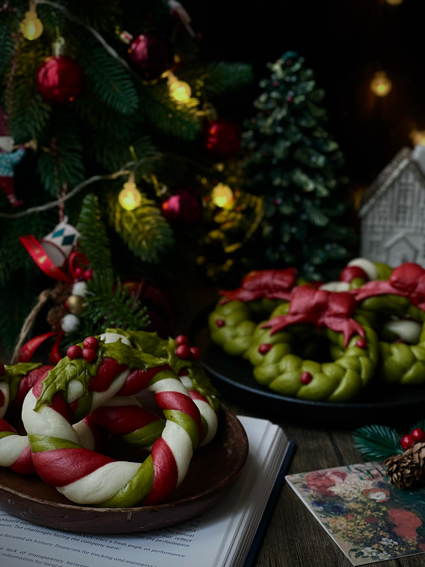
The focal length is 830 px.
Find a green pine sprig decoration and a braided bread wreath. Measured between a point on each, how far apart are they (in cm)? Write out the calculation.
Green pine sprig decoration: pixel (93, 234), depth ≈ 86.1 cm
Braided bread wreath: pixel (304, 342), depth ≈ 84.0 cm
Gap across the image ≈ 24.2 cm
Depth gap = 86.1 - 84.0 = 2.1 cm
Total distance = √(gap across the image² + depth gap²) = √(24.2² + 2.1²) = 24.3 cm
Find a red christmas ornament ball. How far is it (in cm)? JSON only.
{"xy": [60, 79], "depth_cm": 83.0}
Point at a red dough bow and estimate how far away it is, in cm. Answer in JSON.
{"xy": [320, 312], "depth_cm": 81.1}
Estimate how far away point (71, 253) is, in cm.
87.0
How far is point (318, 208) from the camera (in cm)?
109.5
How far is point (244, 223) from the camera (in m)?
1.14
